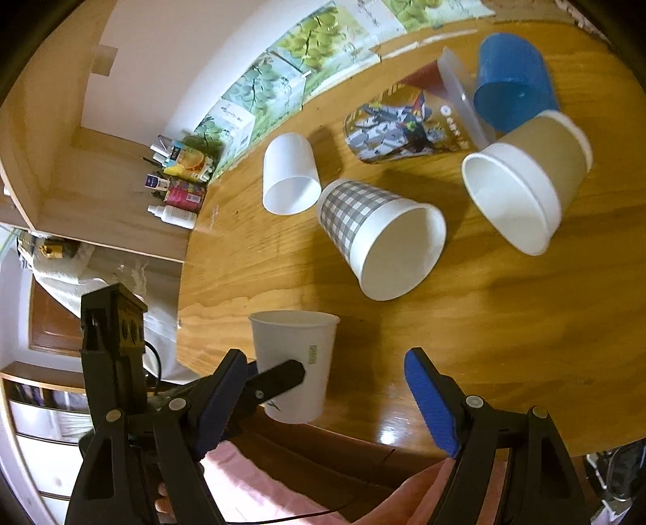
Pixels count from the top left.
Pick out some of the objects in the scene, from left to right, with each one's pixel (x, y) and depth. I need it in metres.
1. white plastic bottle: [169, 214], 0.502 m
2. printed plastic cup: [391, 242], 0.145 m
3. printed plastic cup: [431, 110], 0.120 m

